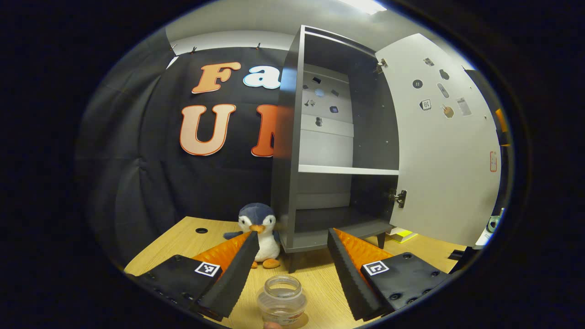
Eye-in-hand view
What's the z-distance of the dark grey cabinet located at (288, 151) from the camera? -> Roughly 31.1 centimetres.
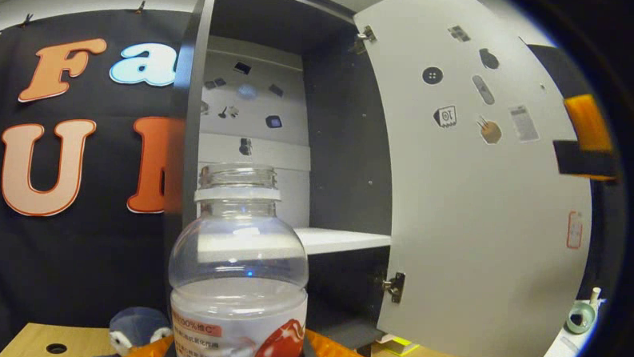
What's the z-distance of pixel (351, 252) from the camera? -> Roughly 51.6 centimetres.
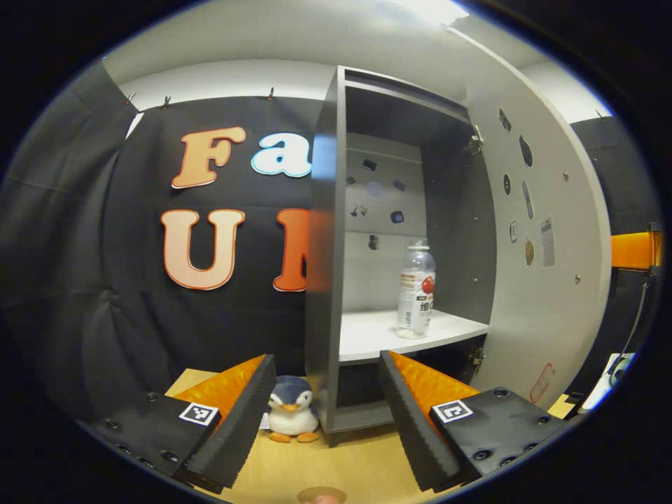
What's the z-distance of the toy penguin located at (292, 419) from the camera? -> Roughly 35.0 centimetres.
